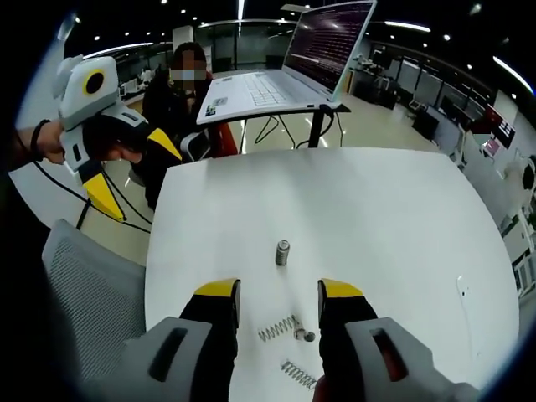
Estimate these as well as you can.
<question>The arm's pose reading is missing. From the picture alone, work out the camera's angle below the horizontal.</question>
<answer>~49 deg</answer>
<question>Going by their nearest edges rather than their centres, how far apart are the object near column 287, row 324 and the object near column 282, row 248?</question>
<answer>~7.2 cm</answer>
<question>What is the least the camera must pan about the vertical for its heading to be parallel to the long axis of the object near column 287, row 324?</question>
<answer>~61 deg</answer>
